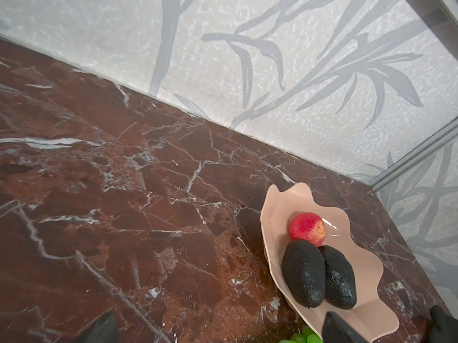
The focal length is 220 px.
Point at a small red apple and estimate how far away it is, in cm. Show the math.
Pixel: (308, 229)
Edges: (290, 223), (326, 232)
Apparent size = √((326 − 290)² + (232 − 223)²) = 37 px
True size ≈ 5.8 cm
Depth = focal length × true size ÷ apparent size = 220 × 5.8 ÷ 37 = 34.5 cm
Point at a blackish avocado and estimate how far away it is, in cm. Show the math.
Pixel: (304, 262)
Edges: (282, 273), (324, 273)
Apparent size = 324 − 282 = 42 px
True size ≈ 5.7 cm
Depth = focal length × true size ÷ apparent size = 220 × 5.7 ÷ 42 = 29.9 cm
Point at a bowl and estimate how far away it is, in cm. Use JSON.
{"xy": [372, 318], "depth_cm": 32.9}
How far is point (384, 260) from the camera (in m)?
0.543
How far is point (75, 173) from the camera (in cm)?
28.6
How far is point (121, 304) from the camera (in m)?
0.231
